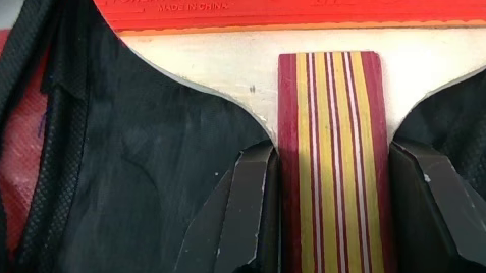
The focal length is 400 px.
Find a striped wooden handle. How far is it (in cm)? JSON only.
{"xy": [330, 167], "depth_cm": 8.6}
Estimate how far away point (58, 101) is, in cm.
12.4
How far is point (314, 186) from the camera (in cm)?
8.4
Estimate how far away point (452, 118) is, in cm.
11.6
